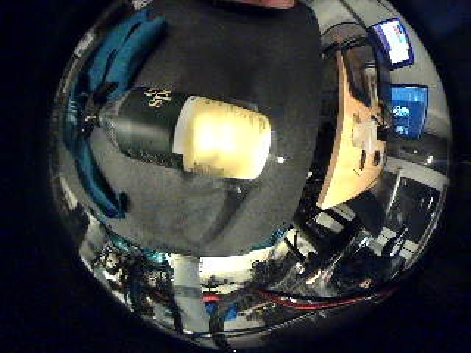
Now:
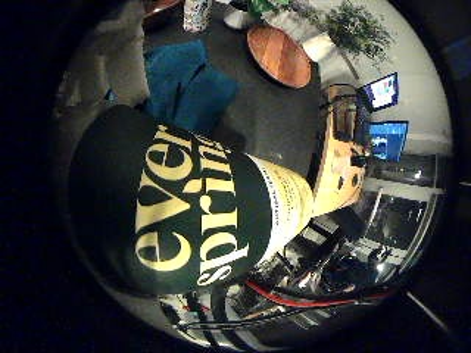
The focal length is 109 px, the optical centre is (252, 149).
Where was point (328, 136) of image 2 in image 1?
[344, 92]
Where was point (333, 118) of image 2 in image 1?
[347, 67]
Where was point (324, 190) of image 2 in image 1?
[343, 169]
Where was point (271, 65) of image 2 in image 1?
out of view
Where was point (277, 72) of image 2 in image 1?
out of view
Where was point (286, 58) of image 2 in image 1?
out of view
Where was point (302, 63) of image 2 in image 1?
out of view
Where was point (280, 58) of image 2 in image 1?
out of view
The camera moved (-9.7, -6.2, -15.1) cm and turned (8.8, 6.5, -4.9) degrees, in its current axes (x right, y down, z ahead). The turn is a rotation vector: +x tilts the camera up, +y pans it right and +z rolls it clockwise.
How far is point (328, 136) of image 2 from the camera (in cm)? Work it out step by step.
In image 1: (344, 92)
Lens distortion: too large to triangulate
Depth ≈ 47.9 cm
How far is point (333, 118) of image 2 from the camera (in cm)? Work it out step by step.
In image 1: (347, 67)
Lens distortion: too large to triangulate
Depth ≈ 49.2 cm
